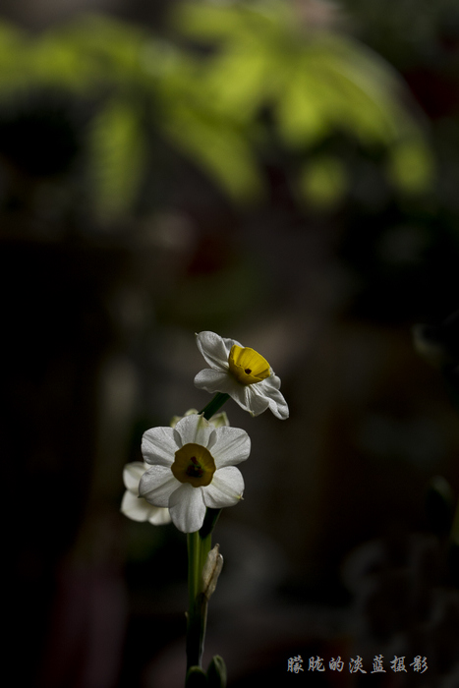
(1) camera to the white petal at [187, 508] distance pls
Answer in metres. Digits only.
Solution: 0.248
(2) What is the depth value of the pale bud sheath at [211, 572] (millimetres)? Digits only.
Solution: 266
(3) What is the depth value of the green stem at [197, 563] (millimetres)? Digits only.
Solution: 270
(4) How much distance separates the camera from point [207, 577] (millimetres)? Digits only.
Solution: 267
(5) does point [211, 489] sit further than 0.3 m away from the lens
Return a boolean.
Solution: False
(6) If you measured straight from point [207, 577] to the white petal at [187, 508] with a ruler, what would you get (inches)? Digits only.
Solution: 1.3
